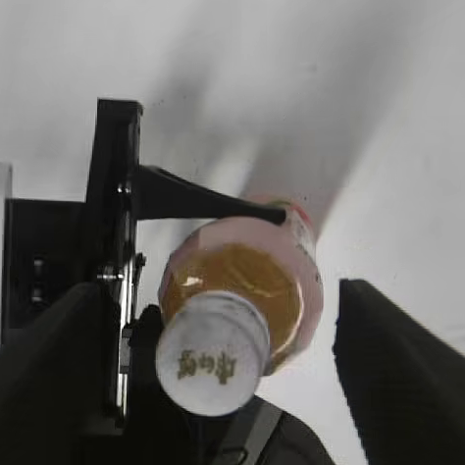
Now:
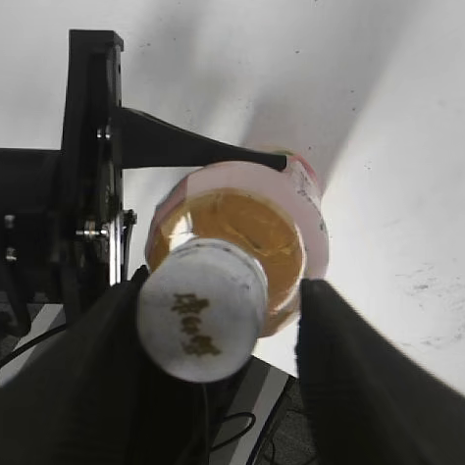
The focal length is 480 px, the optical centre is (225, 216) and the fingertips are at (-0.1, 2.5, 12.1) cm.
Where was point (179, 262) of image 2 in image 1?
[192, 311]
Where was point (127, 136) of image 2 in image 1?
[145, 191]
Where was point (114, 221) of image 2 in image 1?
[127, 264]
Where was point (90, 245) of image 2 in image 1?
[106, 287]
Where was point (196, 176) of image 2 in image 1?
[206, 230]
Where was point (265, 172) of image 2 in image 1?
[266, 226]
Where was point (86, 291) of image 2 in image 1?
[103, 330]
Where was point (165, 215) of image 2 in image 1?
[179, 264]
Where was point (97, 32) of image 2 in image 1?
[123, 102]
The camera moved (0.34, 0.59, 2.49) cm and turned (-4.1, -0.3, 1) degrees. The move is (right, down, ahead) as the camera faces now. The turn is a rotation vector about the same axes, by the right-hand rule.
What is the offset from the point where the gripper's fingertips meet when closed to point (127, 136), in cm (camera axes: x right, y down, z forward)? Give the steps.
Match in image 1: (145, 191)
Lens distortion: small
Corrected for the turn = (145, 191) rotated by (4.1, 0.3, -1) degrees = (146, 158)
Disparity in y = 158 - 136 = 22 px
Pixels from centre = 158 - 216 = -58 px
Depth = (focal length * move down - pixels from centre * move ahead) / disparity = (480 * 0.59 - (-58) * 2.49) / 22 = (283.2 - (-144.42)) / 22 = 427.62 / 22 = 19.4 cm
Right of the camera = (x - centre x) * depth / focal length = (127 - 225) * 19.4 / 480 = -4.0 cm
Down from the camera = (y - centre y) * depth / focal length = (136 - 216) * 19.4 / 480 = -3.2 cm
Offset = (right, down, depth) - fingertips = (-4.0, -3.2, 19.4) - (-0.1, 2.5, 12.1) = (-3.9, -5.7, 7.3) cm
Is that point where the fingertips would close? no
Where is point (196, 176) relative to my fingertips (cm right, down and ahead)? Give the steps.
Match in image 1: (206, 230)
Lens distortion: small
Corrected for the turn = (206, 230) rotated by (4.1, 0.3, -1) degrees = (208, 196)
Disparity in y = 196 - 176 = 20 px
Pixels from centre = 196 - 216 = -20 px
Depth = (focal length * move down - pixels from centre * move ahead) / disparity = (480 * 0.59 - (-20) * 2.49) / 20 = (283.2 - (-49.8)) / 20 = 333 / 20 = 16.6 cm
Right of the camera = (x - centre x) * depth / focal length = (196 - 225) * 16.6 / 480 = -1.0 cm
Down from the camera = (y - centre y) * depth / focal length = (176 - 216) * 16.6 / 480 = -1.4 cm
Offset = (right, down, depth) - fingertips = (-1.0, -1.4, 16.6) - (-0.1, 2.5, 12.1) = (-0.9, -3.9, 4.5) cm
Is that point where the fingertips would close? no
